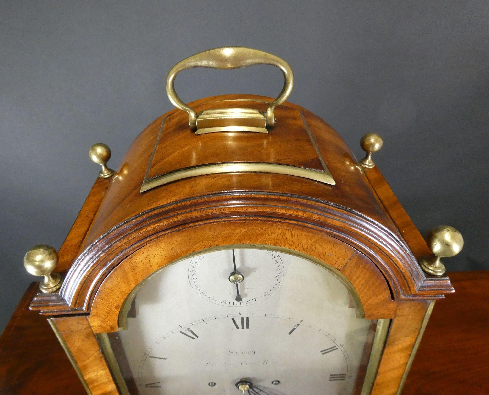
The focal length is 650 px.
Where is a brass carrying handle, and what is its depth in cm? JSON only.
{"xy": [228, 63], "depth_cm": 47.1}
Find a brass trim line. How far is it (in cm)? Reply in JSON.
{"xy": [236, 169], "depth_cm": 45.8}
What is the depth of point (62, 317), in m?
0.466
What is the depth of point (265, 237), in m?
0.452
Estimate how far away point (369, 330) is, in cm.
50.5
